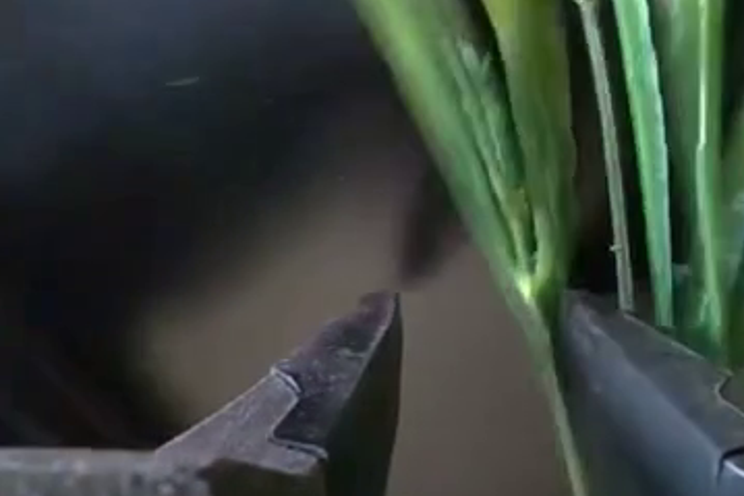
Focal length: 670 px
Is the stem near (591, 23) on the left or right of the gripper as seen in the photo? Answer in a sentence.
Answer:
It's right for the stem near (591, 23).
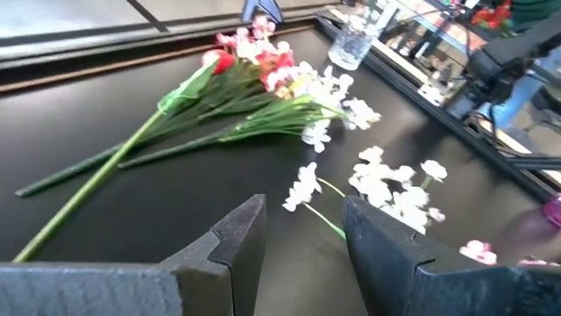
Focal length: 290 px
Is the green stem near (320, 179) on the left or right of the gripper as seen in the photo? Answer in a sentence.
Answer:
It's right for the green stem near (320, 179).
